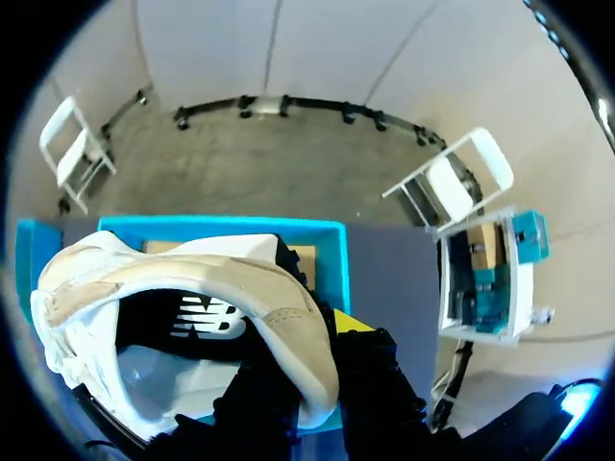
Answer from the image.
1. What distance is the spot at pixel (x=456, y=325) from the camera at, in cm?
Close to 110.3 cm.
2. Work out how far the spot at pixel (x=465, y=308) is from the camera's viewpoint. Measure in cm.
Estimated at 106.5 cm.
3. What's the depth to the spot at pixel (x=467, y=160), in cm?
Depth: 164.9 cm.
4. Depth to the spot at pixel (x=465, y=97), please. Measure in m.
Approximately 1.094 m.
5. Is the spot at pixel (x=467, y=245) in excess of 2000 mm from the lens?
No
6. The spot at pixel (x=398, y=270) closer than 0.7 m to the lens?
Yes
